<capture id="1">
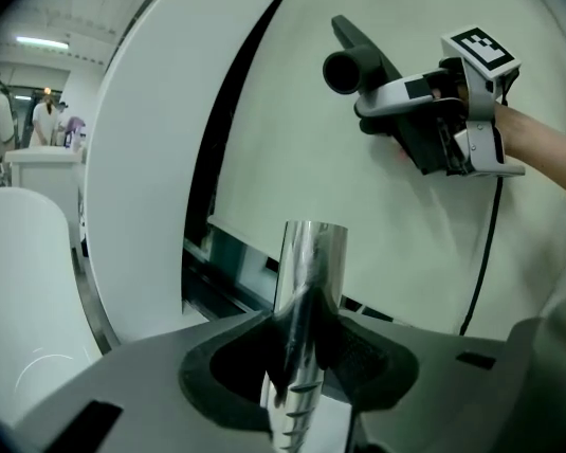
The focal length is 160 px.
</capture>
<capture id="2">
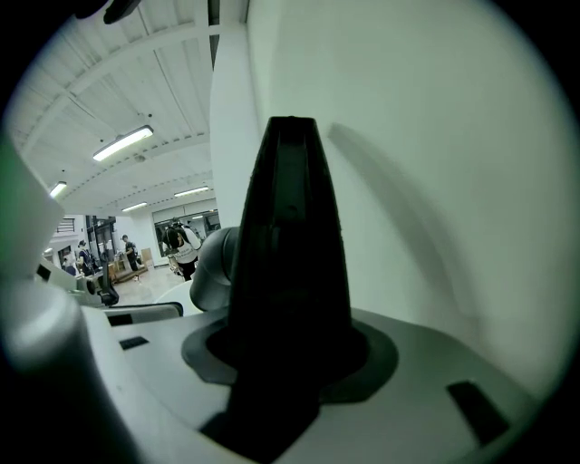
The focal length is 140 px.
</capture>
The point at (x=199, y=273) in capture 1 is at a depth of 57.9 cm.
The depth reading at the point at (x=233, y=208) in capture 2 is 43.3 cm.
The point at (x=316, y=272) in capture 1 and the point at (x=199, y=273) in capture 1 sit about 63.6 cm from each other.
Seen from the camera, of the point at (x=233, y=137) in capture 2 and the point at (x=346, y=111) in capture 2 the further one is the point at (x=233, y=137) in capture 2.
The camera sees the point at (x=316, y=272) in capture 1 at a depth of 6.9 cm.
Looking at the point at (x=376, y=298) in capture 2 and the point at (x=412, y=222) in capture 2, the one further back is the point at (x=376, y=298) in capture 2.
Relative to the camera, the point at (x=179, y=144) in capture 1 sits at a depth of 25.9 cm.
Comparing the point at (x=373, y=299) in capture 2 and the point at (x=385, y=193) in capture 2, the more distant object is the point at (x=373, y=299) in capture 2.
